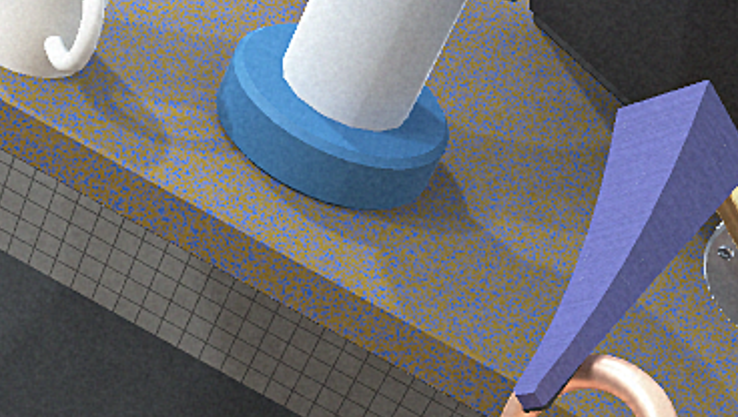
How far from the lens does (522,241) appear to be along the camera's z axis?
0.920m

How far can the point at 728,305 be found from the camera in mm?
571

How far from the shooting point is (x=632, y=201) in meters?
0.506

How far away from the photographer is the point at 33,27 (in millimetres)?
840

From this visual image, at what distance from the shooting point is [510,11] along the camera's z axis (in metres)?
1.139

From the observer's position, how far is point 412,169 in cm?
87.3

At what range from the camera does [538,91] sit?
1065mm

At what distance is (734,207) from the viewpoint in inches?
21.24

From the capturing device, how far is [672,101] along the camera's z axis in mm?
525
